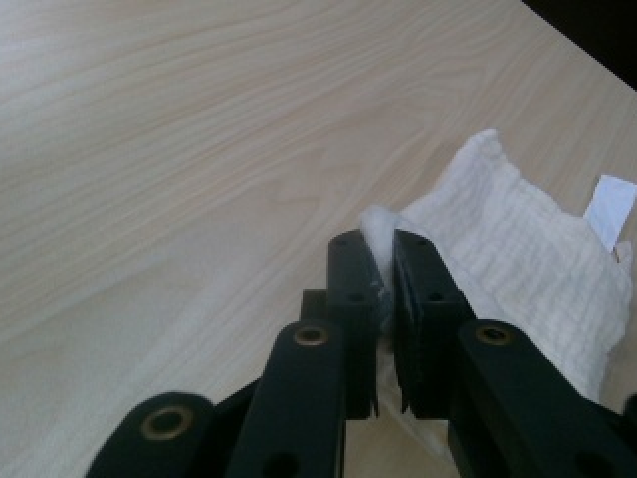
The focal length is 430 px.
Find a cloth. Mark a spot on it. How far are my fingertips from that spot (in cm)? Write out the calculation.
Where the fingertips would meet: at (373, 267), depth ~ 11.4 cm
Cloth: at (540, 277), depth ~ 24.7 cm
Ahead = object depth - fingertip depth = 24.7 - 11.4 = 13.3 cm
Right of the fingertips ~ 10.7 cm
Down from the fingertips ~ 1.5 cm
Straight-line distance = sqrt(ahead**2 + right**2 + down**2) = sqrt(13.3**2 + 10.7**2 + 1.5**2) = 17.1 cm
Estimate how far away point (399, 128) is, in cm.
29.2
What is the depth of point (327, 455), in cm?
4.8
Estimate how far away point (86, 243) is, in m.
0.18
